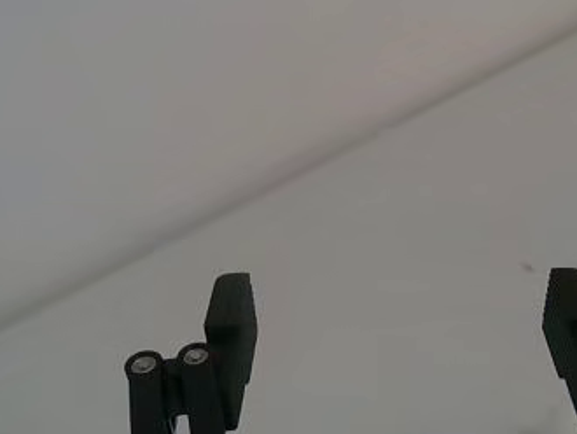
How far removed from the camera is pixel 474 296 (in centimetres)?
40.0

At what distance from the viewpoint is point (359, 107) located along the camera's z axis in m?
0.54

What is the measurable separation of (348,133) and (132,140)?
0.17 m

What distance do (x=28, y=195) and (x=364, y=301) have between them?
0.22 metres

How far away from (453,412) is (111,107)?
0.28 meters

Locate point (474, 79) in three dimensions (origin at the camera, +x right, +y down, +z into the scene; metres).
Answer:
(0.162, -0.120, 0.584)

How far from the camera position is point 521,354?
1.167 ft

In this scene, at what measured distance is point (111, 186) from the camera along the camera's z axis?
18.63 inches

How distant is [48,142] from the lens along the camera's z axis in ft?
1.45

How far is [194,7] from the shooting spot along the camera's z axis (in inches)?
17.46

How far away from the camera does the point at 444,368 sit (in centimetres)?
36.0

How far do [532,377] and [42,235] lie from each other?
1.035ft

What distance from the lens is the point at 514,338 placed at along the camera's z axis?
0.37 m

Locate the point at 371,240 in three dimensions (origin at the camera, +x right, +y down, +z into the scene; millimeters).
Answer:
(57, 16, 464)

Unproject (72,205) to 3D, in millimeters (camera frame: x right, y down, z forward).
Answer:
(-138, -8, 467)

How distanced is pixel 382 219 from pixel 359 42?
0.450 ft

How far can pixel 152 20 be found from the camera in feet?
1.43

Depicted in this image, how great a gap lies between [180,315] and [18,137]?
144 millimetres
